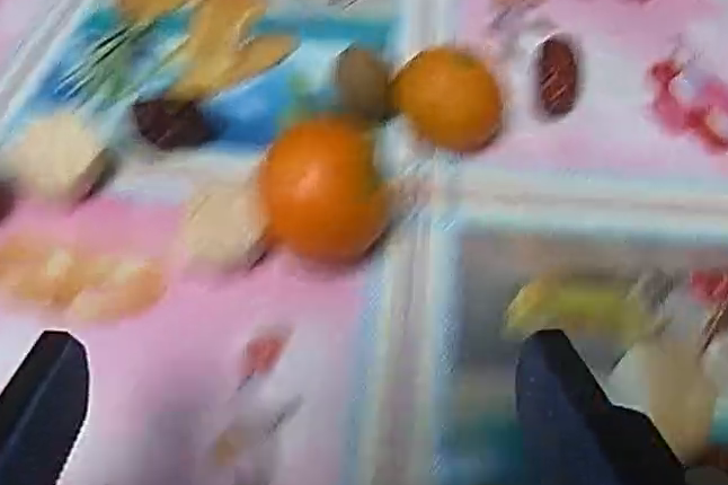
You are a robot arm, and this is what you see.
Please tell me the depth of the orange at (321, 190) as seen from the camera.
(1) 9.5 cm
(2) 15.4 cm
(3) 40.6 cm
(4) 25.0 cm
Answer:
2
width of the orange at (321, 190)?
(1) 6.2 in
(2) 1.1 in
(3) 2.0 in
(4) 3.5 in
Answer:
2
